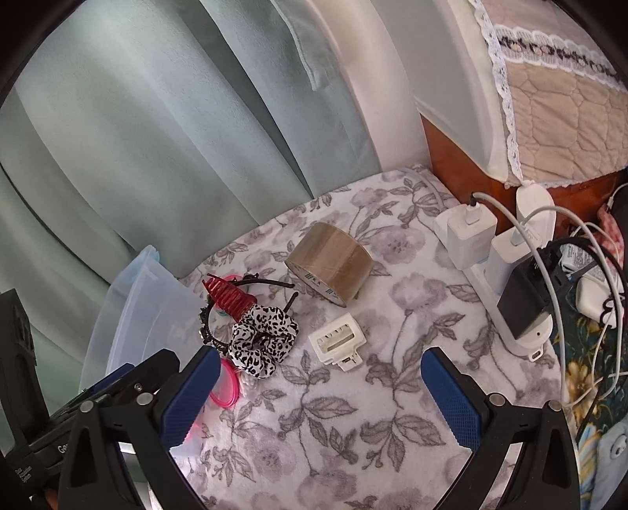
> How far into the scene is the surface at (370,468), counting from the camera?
Around 16.3 centimeters.
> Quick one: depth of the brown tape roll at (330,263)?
Around 23.0 centimeters.
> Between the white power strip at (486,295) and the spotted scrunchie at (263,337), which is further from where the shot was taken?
The spotted scrunchie is further away.
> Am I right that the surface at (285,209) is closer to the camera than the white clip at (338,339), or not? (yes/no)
No
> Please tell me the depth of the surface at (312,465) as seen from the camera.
Maybe 18.5 centimeters.
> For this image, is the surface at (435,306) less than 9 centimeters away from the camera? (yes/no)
No
